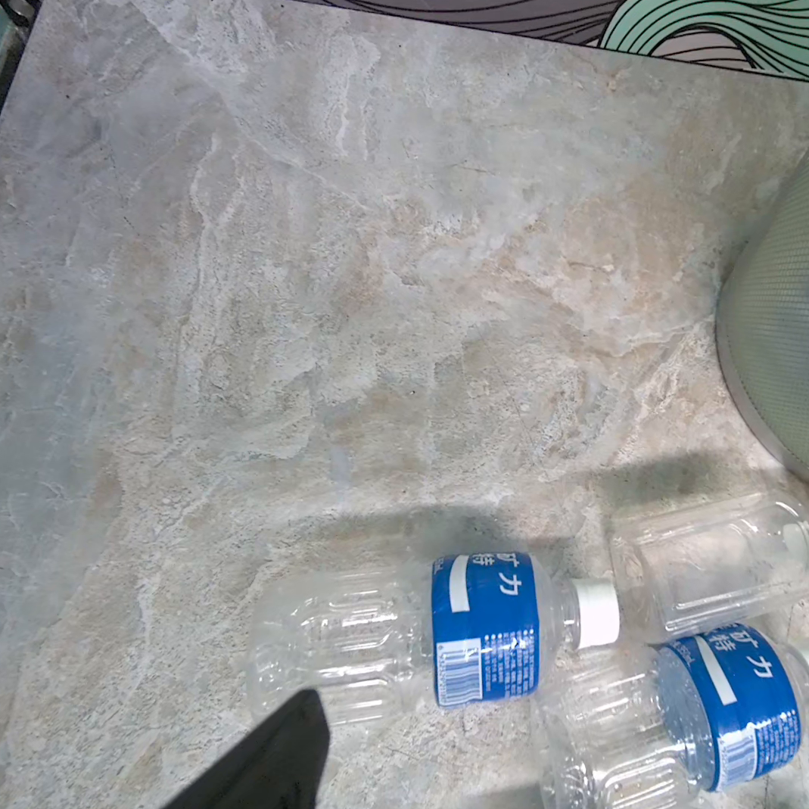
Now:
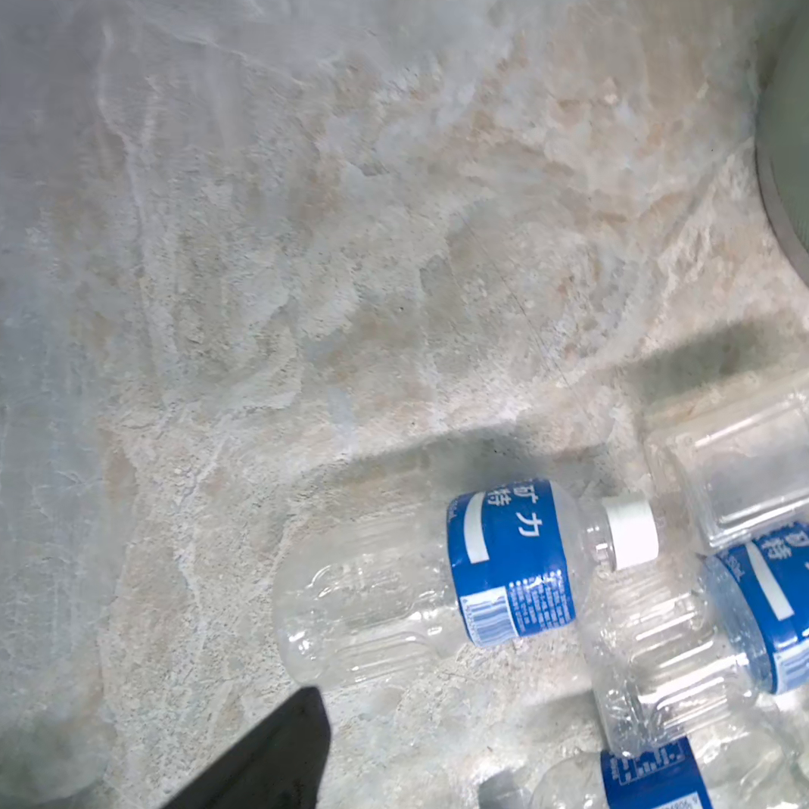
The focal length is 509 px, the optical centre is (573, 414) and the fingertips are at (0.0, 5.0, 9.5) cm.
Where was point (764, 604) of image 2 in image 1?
[711, 689]
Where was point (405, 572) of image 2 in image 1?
[385, 616]
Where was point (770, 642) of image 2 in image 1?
[715, 727]
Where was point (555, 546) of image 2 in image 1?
[531, 607]
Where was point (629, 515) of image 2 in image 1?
[596, 595]
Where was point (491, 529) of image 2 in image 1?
[475, 584]
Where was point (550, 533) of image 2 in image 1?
[528, 595]
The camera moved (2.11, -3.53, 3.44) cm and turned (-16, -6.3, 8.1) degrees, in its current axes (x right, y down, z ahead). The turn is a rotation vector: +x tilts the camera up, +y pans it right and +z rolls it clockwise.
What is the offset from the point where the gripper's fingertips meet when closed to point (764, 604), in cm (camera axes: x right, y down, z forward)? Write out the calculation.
Match in image 1: (711, 689)
Lens distortion: small
With the camera's turn undone = (711, 689) rotated by (16, 6.3, -8.1) degrees = (783, 509)
Disparity in y = 509 - 604 = -95 px
Pixels from centre = 509 - 414 = 95 px
Depth = (focal length * move down - pixels from centre * move ahead) / disparity = (509 * (-3.53) - 95 * 3.44) / (-95) = (-1796.77 - 326.8) / (-95) = -2123.57 / (-95) = 22.4 cm
Right of the camera ≈ 8.4 cm
Down from the camera ≈ 7.8 cm
From the fingertips = (right, down, depth) - fingertips = (8.4, 7.8, 22.4) - (0.0, 5.0, 9.5) = (8.4, 2.8, 12.9) cm
Between the fingers? no
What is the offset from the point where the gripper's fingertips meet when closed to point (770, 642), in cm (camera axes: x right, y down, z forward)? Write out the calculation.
Match in image 1: (715, 727)
Lens distortion: small
With the camera's turn undone = (715, 727) rotated by (16, 6.3, -8.1) degrees = (788, 540)
Disparity in y = 540 - 642 = -102 px
Pixels from centre = 540 - 414 = 126 px
Depth = (focal length * move down - pixels from centre * move ahead) / disparity = (509 * (-3.53) - 126 * 3.44) / (-102) = (-1796.77 - 433.44) / (-102) = -2230.21 / (-102) = 21.9 cm
Right of the camera ≈ 8.5 cm
Down from the camera ≈ 9.2 cm
From the fingertips = (right, down, depth) - fingertips = (8.5, 9.2, 21.9) - (0.0, 5.0, 9.5) = (8.5, 4.2, 12.4) cm
Between the fingers? no
